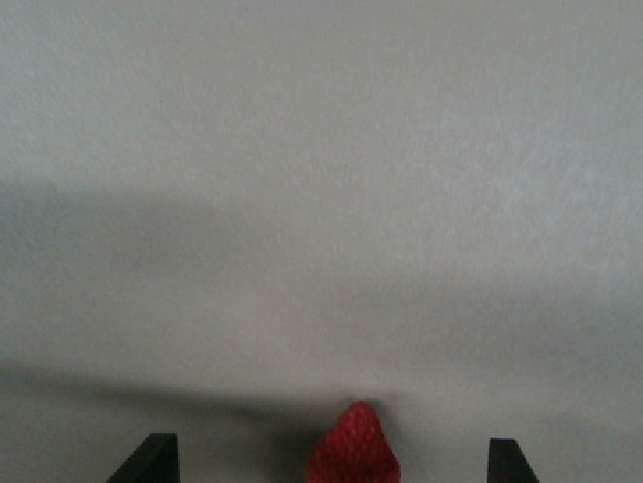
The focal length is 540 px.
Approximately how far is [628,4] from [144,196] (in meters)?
0.174

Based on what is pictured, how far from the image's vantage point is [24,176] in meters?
0.172

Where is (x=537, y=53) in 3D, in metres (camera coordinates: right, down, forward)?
(0.073, -0.063, 0.178)

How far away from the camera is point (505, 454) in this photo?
0.433 ft

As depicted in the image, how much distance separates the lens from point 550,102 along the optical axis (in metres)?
0.179

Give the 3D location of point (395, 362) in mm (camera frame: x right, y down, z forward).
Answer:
(26, 42, 182)

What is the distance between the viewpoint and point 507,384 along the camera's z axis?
0.606 feet

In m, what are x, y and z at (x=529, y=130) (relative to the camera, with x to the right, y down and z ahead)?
(0.071, -0.038, 0.179)

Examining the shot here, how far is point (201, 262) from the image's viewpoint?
17.7 centimetres

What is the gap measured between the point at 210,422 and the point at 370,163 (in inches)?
3.96

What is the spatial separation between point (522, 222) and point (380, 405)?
8.0 centimetres

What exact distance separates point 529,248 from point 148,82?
13.5cm

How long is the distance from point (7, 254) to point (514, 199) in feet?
0.536

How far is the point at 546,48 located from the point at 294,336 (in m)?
0.128

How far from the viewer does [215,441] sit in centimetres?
18.0

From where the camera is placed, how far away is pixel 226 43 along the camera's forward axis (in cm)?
17.3

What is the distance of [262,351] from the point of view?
0.179 metres

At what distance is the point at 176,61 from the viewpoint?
0.567ft
